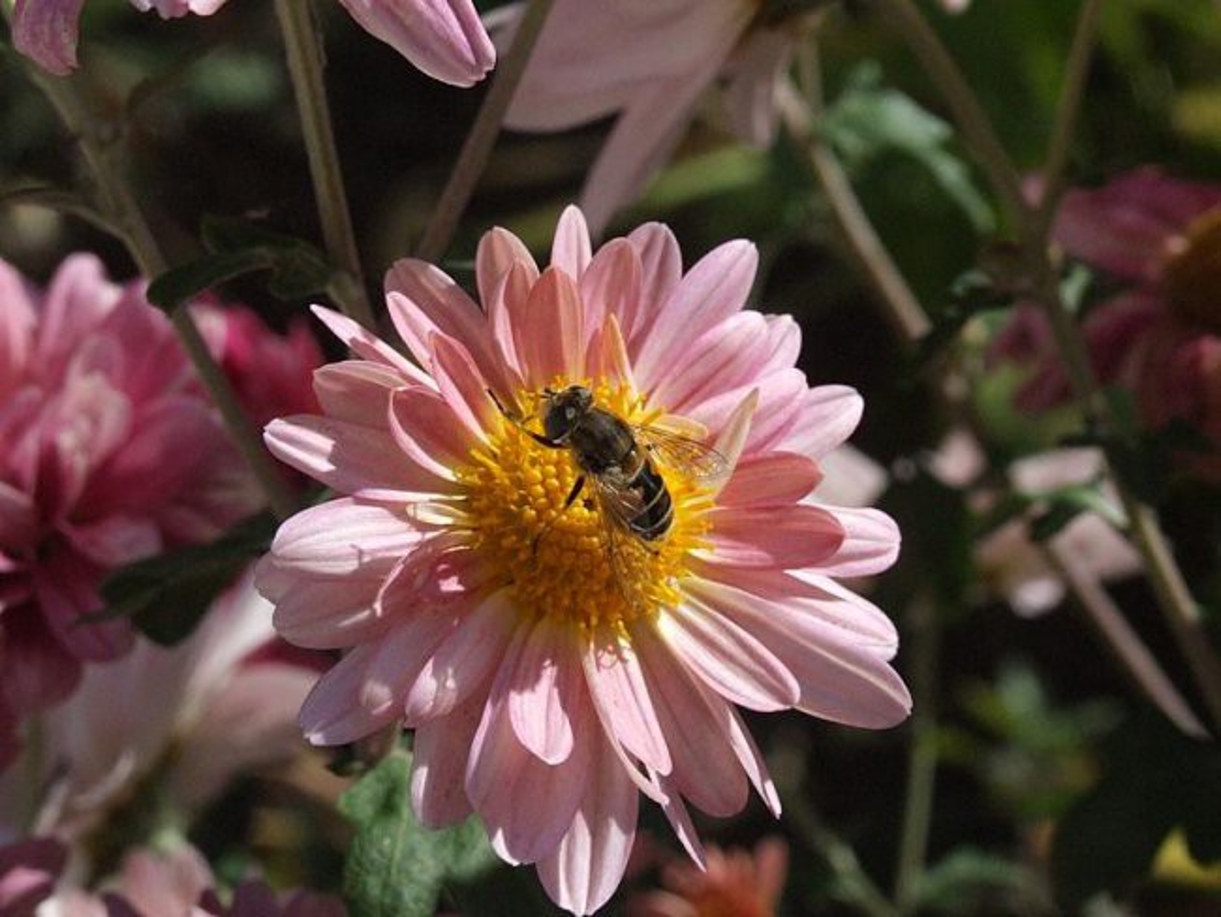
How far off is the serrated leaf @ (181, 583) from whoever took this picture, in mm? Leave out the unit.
217
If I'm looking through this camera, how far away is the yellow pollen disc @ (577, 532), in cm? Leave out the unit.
20.2
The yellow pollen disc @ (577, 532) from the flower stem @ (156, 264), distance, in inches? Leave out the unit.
1.4
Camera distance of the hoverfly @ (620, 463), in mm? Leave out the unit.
200
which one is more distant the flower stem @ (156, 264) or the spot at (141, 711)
spot at (141, 711)
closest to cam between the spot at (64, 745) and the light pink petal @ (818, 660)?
light pink petal @ (818, 660)
